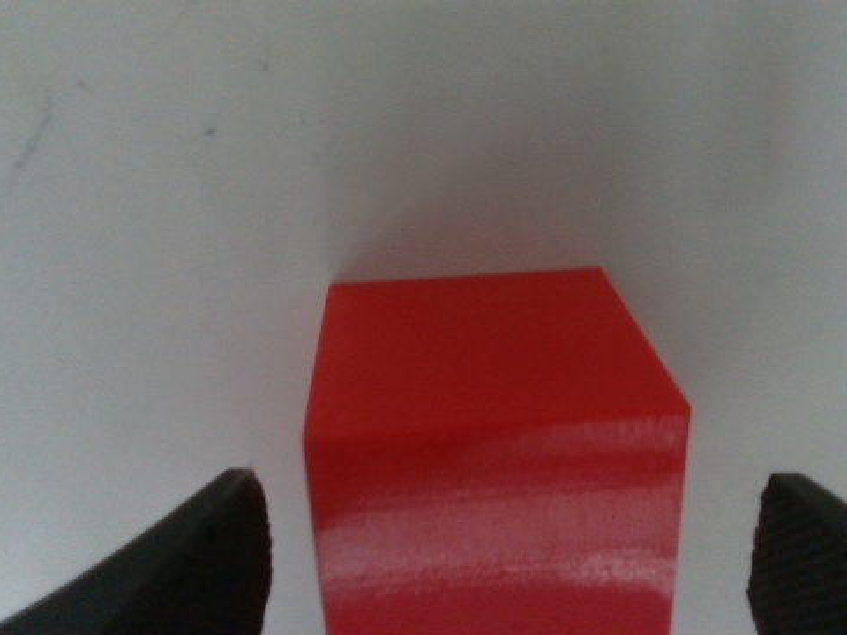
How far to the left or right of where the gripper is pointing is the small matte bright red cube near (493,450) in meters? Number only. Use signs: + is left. 0.003
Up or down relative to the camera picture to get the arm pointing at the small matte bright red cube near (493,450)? up
